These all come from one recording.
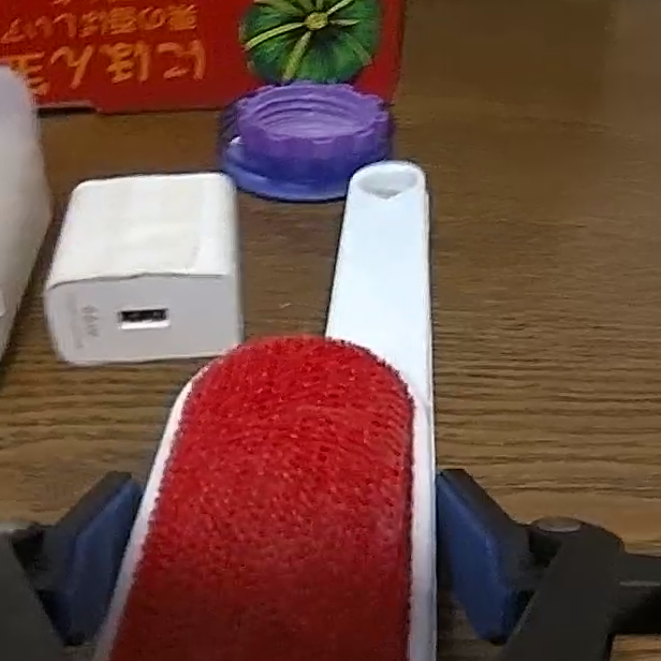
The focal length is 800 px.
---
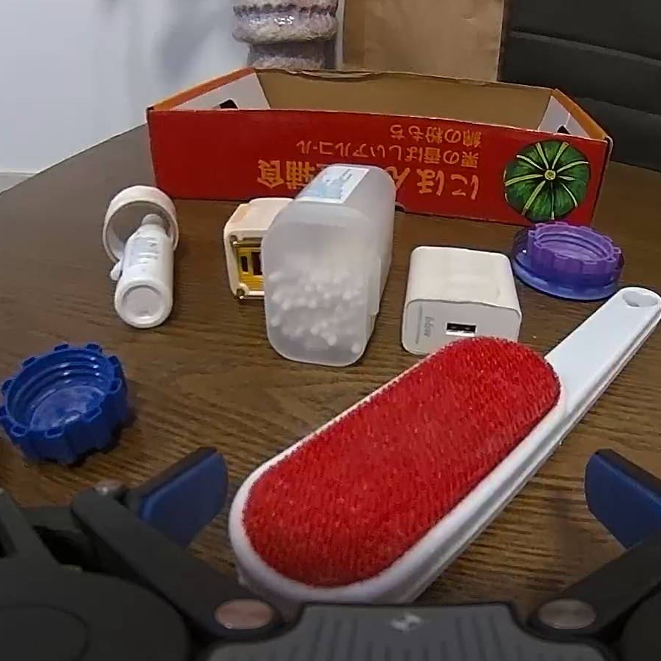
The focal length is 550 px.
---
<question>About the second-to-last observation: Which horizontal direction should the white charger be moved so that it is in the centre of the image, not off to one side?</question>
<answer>Right</answer>
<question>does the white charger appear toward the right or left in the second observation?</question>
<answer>Right</answer>
